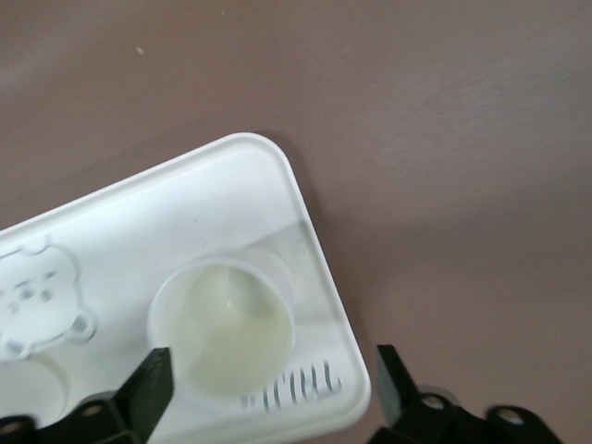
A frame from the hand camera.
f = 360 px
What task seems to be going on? The gripper seems to be positioned near the container on the tray, perhaps to pick it up.
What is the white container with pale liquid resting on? It is resting on a white tray with a cartoon animal drawing.
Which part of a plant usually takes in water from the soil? The roots usually take in water from the soil.
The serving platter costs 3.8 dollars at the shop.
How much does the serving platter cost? The serving platter costs 3.8 dollars.
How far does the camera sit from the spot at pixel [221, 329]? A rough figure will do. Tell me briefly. The depth at the spot at pixel [221, 329] is 10 in.
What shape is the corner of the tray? The corner of the tray is rounded.
